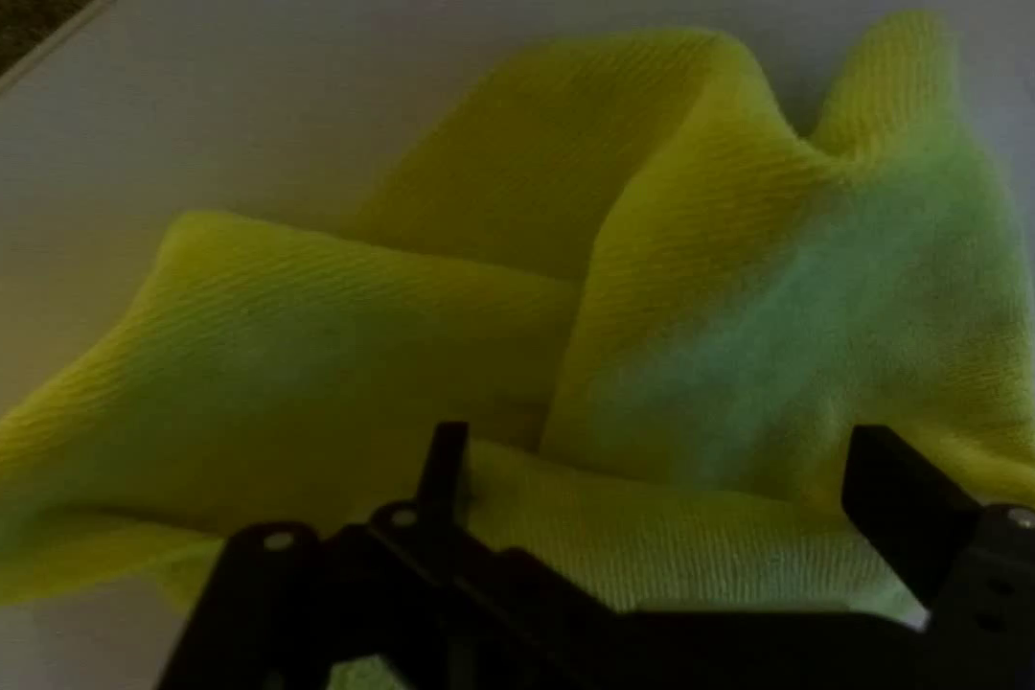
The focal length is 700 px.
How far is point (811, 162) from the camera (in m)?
0.127
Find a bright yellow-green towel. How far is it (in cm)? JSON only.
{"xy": [666, 286], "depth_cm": 13.6}
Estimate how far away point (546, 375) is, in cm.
16.6
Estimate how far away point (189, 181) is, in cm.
16.5
